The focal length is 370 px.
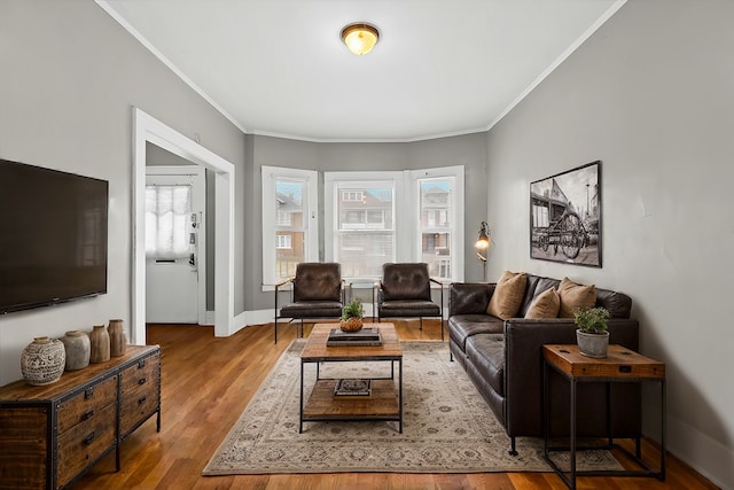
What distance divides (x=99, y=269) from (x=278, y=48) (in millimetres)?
2136

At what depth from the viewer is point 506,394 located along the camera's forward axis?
215 centimetres

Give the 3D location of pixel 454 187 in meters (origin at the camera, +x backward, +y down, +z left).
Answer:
(-5.50, -0.85, -1.29)

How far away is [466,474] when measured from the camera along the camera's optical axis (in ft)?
6.48

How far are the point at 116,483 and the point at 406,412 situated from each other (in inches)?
68.1

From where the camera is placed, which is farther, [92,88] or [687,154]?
[92,88]

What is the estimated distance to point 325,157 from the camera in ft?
19.0

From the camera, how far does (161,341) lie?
4.60m

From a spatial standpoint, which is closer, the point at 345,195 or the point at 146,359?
the point at 146,359

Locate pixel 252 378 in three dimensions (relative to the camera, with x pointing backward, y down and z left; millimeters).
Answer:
(-3350, 1195, 1025)

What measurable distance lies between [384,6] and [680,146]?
2.00 metres

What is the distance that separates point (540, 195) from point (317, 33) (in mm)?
2499

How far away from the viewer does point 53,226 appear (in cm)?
203

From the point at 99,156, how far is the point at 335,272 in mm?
3006

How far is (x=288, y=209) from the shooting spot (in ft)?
18.4

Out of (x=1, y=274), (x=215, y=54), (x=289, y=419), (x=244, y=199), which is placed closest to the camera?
(x=1, y=274)

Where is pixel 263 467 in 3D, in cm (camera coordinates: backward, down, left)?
(-202, 121, 56)

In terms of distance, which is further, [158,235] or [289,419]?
[158,235]

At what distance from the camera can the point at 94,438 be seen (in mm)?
1850

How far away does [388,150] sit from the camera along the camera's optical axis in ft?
19.0

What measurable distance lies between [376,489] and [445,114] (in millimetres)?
4134

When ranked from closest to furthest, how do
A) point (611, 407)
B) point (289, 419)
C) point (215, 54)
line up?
point (611, 407) < point (289, 419) < point (215, 54)

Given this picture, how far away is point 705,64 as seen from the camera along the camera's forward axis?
1.92 metres
